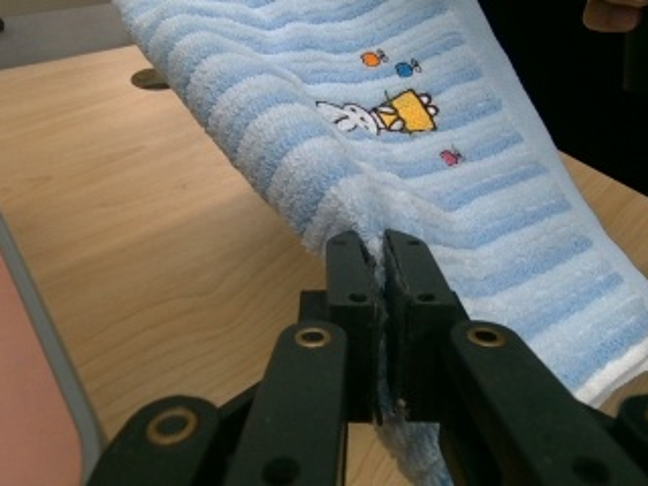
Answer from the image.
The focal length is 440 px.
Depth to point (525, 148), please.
18.0 cm

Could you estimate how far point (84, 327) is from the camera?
23.7 cm

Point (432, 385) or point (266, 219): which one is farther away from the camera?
Point (266, 219)

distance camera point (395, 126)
18.0 cm

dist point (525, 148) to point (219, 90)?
12.3 cm

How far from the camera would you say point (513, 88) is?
18.9 cm

